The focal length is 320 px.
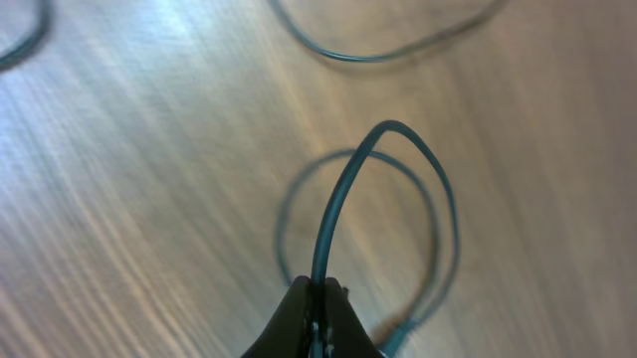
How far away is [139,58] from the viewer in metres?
0.20

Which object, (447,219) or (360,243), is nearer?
(360,243)

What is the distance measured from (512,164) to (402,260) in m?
0.14

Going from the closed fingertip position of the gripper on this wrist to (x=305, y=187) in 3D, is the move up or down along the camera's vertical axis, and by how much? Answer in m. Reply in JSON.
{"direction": "up", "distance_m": 0.028}

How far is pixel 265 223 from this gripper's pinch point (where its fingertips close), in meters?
0.14

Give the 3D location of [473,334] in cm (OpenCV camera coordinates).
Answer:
(14.6, 14.7, 30.3)

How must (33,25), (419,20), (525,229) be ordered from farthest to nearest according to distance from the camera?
(525,229) > (419,20) > (33,25)

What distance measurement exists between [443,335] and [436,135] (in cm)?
18.2

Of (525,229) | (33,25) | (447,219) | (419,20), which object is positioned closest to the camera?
(33,25)

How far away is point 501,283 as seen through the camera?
0.31 meters

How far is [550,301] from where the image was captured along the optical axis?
1.080ft

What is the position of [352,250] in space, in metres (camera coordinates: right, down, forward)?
(0.027, 0.055, 0.255)

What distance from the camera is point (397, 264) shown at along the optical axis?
26.9 centimetres

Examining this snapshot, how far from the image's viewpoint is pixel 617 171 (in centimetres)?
33.4

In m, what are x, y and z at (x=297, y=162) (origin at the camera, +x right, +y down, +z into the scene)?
(-0.016, -0.013, 0.233)

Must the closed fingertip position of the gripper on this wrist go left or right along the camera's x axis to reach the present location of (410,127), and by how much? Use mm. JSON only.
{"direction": "right", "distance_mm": 74}

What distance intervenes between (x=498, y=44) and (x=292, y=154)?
0.20 meters

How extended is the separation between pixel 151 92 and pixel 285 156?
94mm

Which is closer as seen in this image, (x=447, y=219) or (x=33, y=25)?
(x=33, y=25)

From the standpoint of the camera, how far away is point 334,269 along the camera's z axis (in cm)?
25.2

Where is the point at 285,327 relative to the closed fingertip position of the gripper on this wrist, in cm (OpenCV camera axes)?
(-0.6, -0.4, -3.1)

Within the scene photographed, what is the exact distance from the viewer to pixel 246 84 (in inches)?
8.51

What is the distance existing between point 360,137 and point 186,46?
13.4 centimetres

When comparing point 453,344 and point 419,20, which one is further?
point 453,344

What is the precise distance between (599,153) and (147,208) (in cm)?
41.4

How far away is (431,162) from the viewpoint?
0.873ft

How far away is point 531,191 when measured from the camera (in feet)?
0.99
